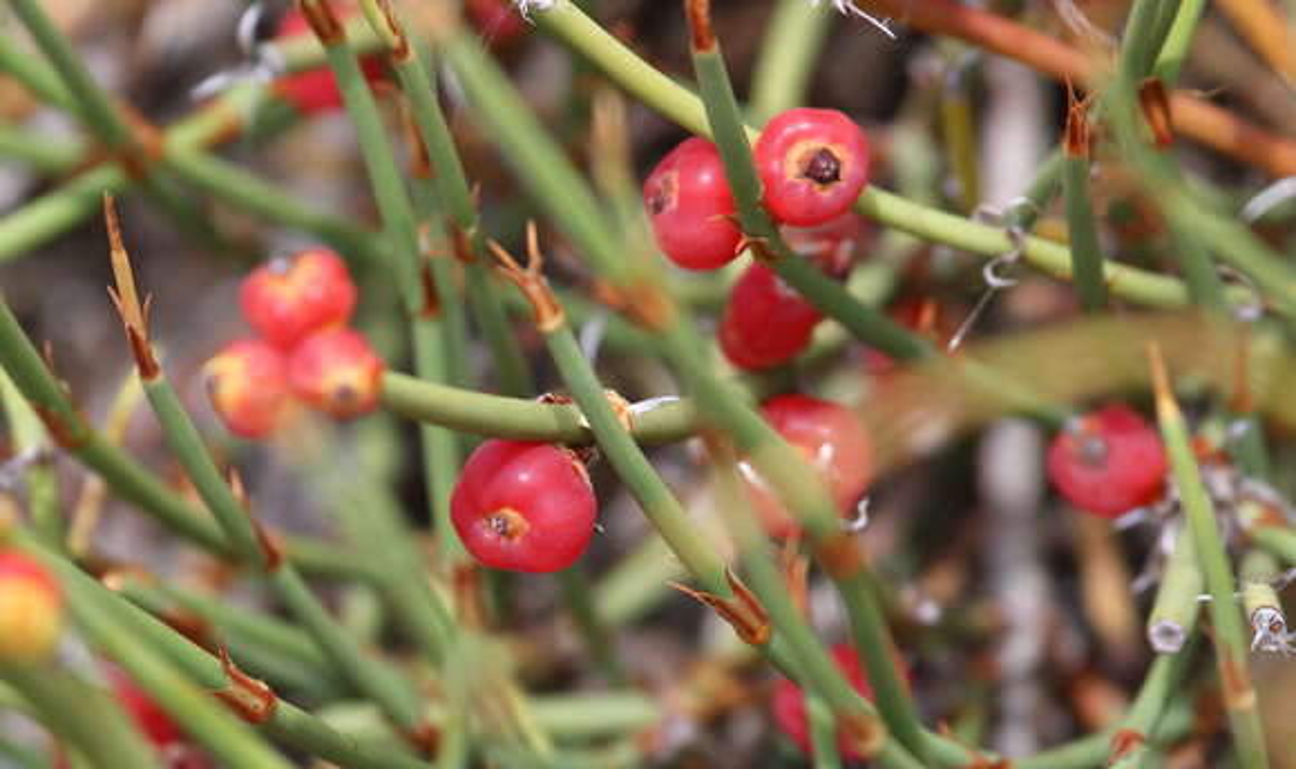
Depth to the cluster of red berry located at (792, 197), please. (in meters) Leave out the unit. 0.120
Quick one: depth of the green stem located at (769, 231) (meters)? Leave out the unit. 0.123
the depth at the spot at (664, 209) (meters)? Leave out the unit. 0.123
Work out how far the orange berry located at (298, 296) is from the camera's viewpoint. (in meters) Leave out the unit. 0.138
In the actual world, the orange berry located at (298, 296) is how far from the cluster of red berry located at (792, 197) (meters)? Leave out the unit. 0.033
